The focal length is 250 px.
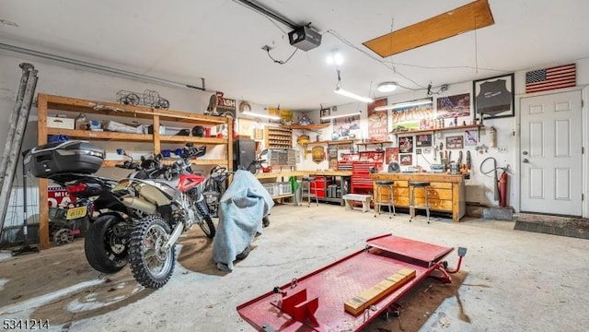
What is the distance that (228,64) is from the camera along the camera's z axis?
4422 mm

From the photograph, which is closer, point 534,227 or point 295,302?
point 295,302

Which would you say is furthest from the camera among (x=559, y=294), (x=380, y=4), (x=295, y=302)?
(x=380, y=4)

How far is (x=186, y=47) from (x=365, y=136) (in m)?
5.03

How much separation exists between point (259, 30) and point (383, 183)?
153 inches

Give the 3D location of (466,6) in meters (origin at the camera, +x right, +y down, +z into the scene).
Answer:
(1.95, -1.80, 2.88)

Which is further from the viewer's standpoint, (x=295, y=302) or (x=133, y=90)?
(x=133, y=90)

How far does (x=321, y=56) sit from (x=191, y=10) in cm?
205

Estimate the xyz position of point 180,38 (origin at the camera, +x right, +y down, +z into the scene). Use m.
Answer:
(-1.57, -1.76, 3.49)

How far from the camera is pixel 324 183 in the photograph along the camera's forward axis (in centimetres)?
713

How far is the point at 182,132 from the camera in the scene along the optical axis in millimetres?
5172

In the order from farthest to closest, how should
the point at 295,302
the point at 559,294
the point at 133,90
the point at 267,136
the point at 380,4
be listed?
1. the point at 267,136
2. the point at 133,90
3. the point at 380,4
4. the point at 559,294
5. the point at 295,302

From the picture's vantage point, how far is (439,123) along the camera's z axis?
5.82 m

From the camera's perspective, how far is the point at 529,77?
491 centimetres

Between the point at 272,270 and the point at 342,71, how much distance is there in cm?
379

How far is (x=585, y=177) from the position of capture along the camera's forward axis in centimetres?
447

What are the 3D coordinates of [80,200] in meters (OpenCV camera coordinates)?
(-2.20, 0.36, 2.61)

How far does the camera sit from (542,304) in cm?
203

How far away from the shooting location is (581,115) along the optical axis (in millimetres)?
4508

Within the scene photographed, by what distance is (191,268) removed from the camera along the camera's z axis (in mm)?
2811

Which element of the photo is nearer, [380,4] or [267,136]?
[380,4]

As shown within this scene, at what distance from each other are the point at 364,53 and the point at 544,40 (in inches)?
101

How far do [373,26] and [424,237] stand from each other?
123 inches
